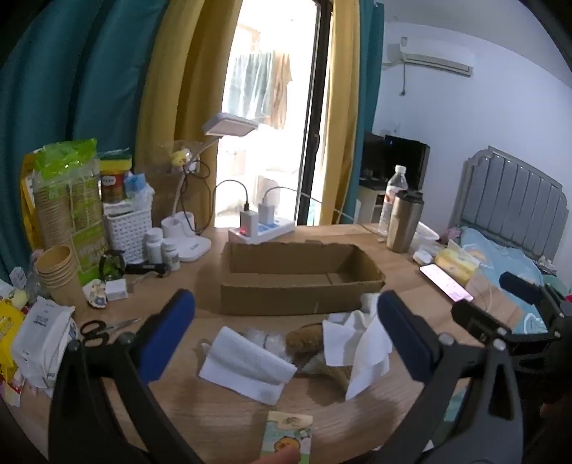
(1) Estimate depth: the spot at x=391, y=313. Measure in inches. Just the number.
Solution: 3.6
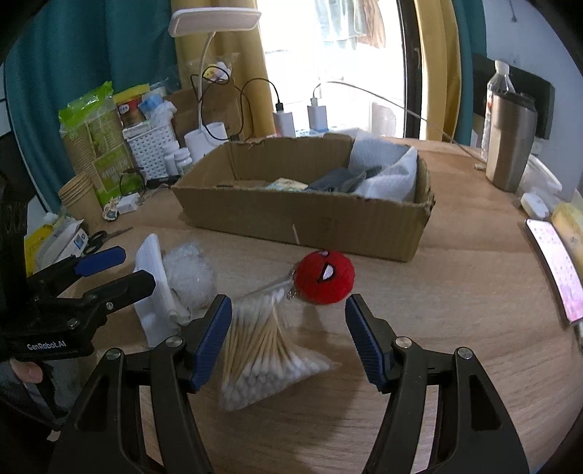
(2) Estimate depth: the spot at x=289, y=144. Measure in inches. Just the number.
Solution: 10.7
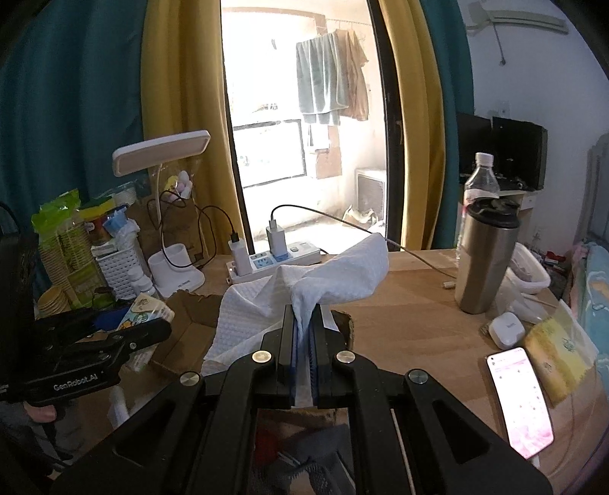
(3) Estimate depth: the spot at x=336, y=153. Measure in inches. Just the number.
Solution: 68.5
